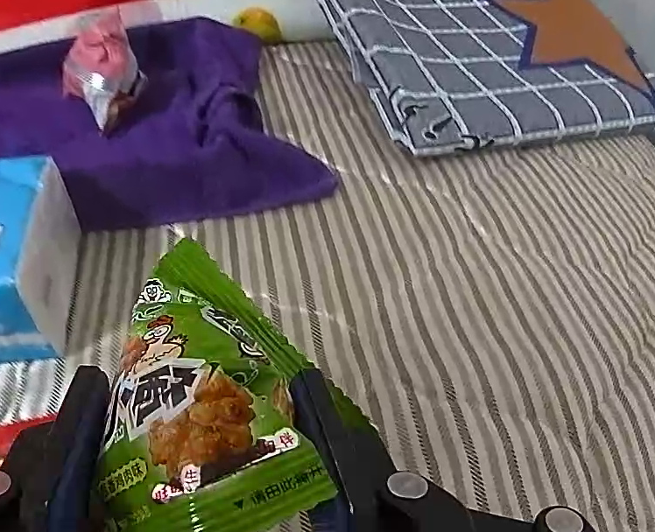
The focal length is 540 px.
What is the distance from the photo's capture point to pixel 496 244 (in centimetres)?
27.2

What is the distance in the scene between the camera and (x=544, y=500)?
0.180 meters

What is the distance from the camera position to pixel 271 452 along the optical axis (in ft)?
0.266

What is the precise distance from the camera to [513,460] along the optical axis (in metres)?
0.191

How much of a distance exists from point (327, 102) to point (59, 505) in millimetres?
339

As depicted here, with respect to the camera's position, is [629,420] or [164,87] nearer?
[629,420]

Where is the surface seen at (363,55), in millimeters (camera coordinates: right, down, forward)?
(28, -136, 336)

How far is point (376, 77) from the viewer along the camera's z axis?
1.087ft

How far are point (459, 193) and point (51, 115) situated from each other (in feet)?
0.936

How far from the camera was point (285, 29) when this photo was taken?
1.383ft

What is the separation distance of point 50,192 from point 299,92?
214 millimetres

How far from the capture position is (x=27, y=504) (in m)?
0.063

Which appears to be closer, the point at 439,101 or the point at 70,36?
the point at 439,101

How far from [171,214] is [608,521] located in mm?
250

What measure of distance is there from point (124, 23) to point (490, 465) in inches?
15.91

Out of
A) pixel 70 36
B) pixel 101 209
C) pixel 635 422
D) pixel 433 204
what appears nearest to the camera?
pixel 635 422

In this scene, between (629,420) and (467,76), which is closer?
(629,420)

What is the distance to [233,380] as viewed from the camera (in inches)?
3.59

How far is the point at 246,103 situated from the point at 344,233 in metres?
0.098

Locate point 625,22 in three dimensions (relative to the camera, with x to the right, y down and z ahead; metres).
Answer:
(0.338, -0.248, 0.476)

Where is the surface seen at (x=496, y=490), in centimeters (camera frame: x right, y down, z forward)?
(6.6, 8.2, 18.3)

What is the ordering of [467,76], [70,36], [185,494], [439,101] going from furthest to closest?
[70,36] → [467,76] → [439,101] → [185,494]

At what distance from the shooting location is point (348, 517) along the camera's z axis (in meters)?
0.074
